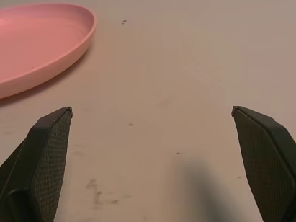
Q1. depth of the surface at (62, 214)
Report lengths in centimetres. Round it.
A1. 15

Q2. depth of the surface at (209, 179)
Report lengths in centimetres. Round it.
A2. 16

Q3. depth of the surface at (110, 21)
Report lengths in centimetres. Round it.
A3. 32

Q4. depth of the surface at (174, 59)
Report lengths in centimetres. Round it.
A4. 25

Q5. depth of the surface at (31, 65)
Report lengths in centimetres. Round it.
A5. 26

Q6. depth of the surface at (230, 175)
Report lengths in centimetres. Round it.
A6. 16

